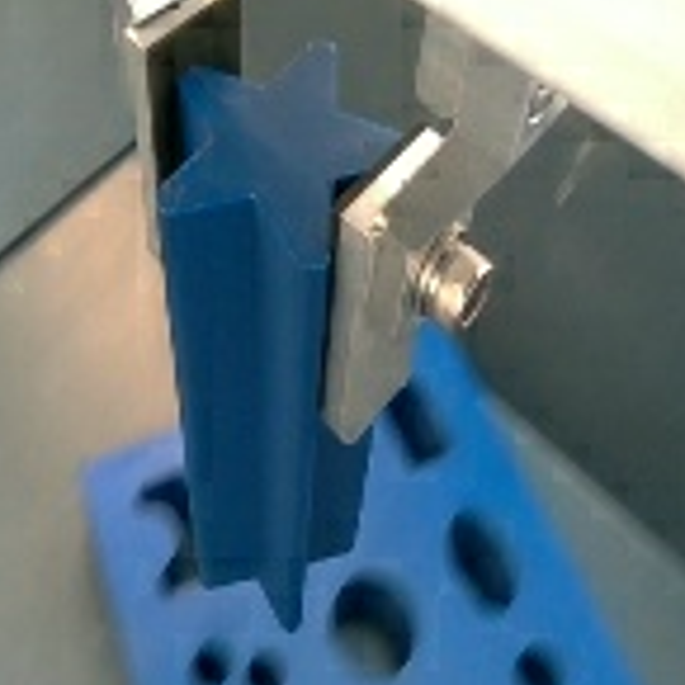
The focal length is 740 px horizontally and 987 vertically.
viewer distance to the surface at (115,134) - 57.3 cm
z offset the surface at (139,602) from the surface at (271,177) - 23.0 cm
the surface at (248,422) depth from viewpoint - 14.4 cm
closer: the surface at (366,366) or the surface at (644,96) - the surface at (644,96)
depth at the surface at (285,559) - 16.0 cm
